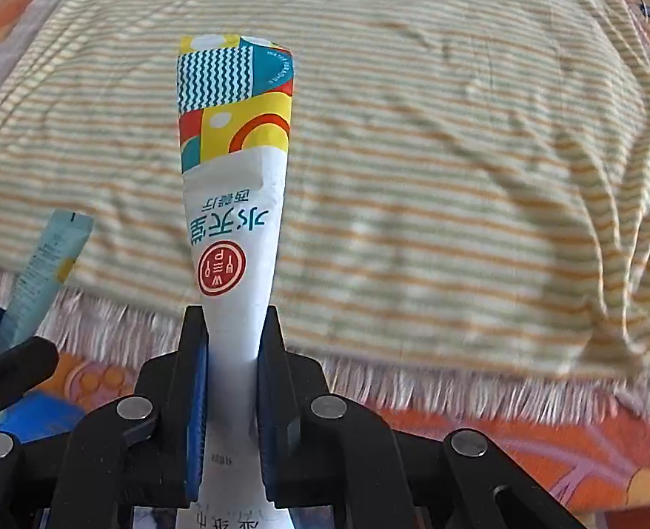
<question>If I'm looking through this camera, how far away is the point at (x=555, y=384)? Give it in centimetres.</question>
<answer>roughly 20.2 centimetres</answer>
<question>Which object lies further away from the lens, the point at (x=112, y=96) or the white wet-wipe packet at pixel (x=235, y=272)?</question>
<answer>the point at (x=112, y=96)</answer>
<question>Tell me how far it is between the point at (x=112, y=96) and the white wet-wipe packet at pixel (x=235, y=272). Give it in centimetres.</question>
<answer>roughly 25.5 centimetres</answer>
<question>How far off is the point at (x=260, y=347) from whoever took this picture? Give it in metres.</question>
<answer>roughly 0.104 metres</answer>
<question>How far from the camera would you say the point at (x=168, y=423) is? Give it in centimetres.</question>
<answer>roughly 7.6 centimetres</answer>
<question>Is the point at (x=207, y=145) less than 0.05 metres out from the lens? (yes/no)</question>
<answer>no</answer>
